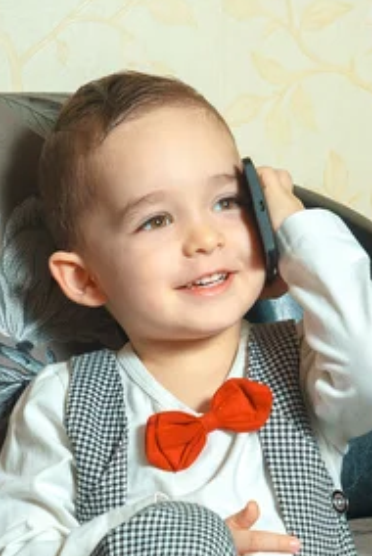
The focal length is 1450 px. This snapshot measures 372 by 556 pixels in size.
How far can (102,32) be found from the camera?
5.62ft

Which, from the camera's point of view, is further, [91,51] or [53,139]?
[91,51]

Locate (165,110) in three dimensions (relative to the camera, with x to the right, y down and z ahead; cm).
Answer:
(-2, -16, 136)

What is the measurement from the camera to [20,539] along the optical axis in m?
1.23

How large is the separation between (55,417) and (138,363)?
4.1 inches

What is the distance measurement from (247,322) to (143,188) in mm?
211

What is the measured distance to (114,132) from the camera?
4.42ft

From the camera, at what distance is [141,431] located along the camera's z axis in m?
1.32

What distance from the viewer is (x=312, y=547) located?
1246 millimetres

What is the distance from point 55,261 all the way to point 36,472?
214mm

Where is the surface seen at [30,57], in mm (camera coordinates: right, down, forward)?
(-180, -254, 1697)

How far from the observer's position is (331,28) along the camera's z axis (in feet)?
5.92

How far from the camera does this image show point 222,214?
4.43 feet

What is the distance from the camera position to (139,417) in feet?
4.37

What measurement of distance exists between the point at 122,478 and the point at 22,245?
0.26 metres

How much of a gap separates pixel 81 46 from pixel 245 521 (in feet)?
2.36

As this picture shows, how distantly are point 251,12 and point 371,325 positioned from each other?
2.04 ft

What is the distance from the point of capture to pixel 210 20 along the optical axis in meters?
1.76

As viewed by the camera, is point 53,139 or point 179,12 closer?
point 53,139

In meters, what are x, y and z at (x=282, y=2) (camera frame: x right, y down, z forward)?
(0.12, -0.33, 1.78)

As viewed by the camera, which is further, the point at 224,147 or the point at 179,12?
the point at 179,12
